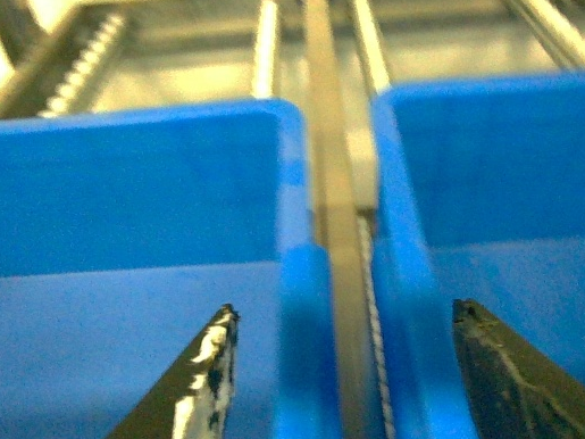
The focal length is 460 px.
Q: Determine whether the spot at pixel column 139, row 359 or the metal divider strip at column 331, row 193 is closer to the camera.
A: the spot at pixel column 139, row 359
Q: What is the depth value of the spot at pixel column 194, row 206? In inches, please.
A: 13.9 inches
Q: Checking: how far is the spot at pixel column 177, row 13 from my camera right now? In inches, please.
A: 35.4 inches
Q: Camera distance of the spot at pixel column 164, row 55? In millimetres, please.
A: 944 millimetres
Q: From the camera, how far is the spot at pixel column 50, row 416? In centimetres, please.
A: 35.3 centimetres
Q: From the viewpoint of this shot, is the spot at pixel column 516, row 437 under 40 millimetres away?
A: no
